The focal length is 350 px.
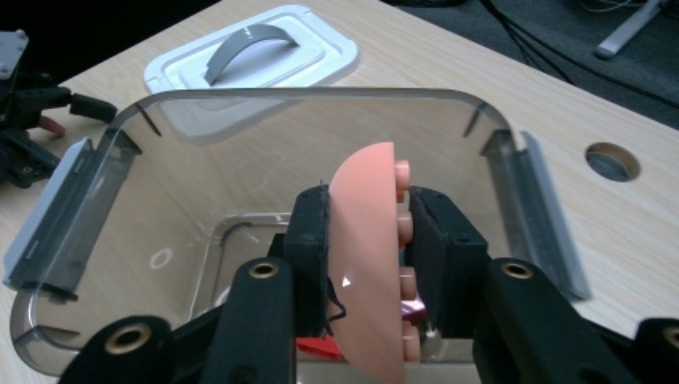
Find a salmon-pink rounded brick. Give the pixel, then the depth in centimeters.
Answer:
(364, 271), 8.9 centimeters

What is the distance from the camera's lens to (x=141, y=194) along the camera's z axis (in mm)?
227

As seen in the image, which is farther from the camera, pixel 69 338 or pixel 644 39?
pixel 644 39

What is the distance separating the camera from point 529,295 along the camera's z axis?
61 millimetres

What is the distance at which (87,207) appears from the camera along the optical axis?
185 mm

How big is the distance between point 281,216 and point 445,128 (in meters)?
0.165

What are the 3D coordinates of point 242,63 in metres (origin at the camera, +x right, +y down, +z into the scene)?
(-0.119, -0.159, 0.429)

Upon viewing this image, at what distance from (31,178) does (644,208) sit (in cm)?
52.7

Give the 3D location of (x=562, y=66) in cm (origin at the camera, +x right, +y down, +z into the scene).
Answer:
(90.3, -50.6, 139.2)

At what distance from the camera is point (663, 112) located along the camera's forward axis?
124.3 centimetres

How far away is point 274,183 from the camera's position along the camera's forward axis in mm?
296

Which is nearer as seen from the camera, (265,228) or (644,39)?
(265,228)

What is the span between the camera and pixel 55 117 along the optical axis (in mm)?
398

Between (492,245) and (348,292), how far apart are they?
0.134m

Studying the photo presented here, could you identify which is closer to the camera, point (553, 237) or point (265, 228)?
point (553, 237)

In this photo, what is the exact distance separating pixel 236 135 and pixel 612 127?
38.3cm

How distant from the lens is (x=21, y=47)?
0.277 m

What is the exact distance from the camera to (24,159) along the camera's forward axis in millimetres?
283
